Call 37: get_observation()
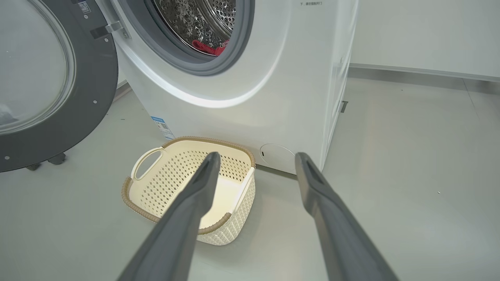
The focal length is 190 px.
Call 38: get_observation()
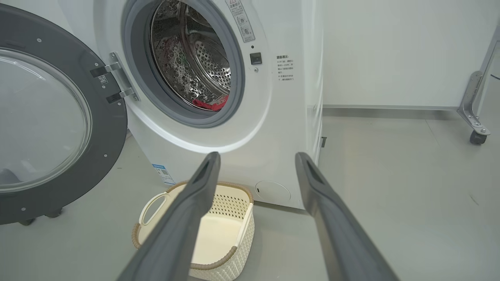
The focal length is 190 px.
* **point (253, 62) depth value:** 38.1 cm
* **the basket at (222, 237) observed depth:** 58.6 cm
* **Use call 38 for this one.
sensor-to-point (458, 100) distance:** 76.2 cm
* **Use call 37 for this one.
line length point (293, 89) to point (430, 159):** 49.5 cm
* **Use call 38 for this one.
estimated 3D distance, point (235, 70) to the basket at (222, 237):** 46.6 cm
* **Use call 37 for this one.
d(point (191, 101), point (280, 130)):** 24.6 cm
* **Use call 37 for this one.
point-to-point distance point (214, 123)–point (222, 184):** 18.3 cm
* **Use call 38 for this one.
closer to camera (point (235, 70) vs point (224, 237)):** point (235, 70)
